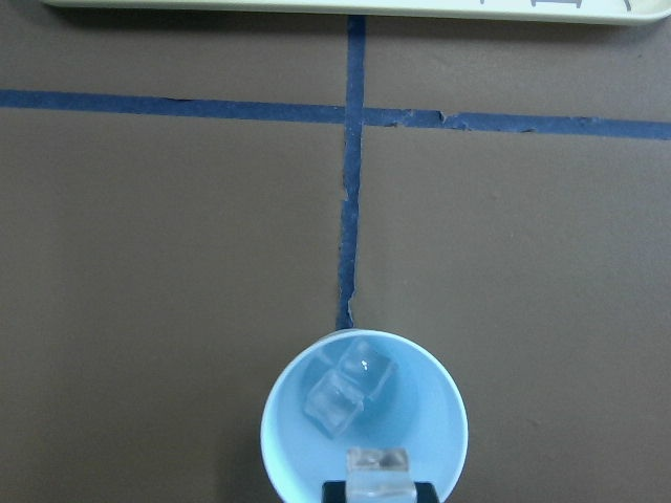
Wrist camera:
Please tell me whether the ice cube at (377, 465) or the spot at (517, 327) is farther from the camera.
The spot at (517, 327).
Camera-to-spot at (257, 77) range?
Roughly 26.6 centimetres.
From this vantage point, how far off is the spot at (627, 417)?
Roughly 26.4 centimetres.
